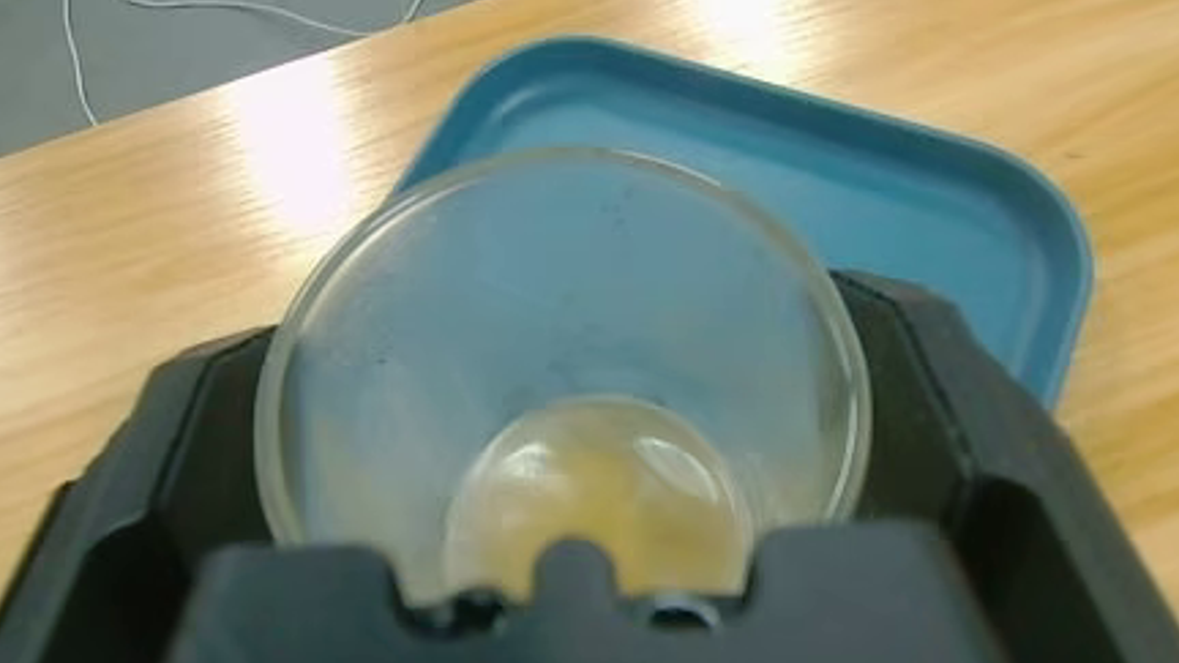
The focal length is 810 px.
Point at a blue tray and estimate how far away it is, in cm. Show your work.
Location: (888, 197)
Edges: (464, 88), (1087, 297)
Apparent span = sqrt((1087 - 464)**2 + (297 - 88)**2) = 657 px
True span ~ 16.9 cm
Depth = focal length * true span / apparent span = 810 * 16.9 / 657 = 20.8 cm
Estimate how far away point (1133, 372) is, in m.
0.19
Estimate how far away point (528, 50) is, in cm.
23.5
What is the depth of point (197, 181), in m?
0.25
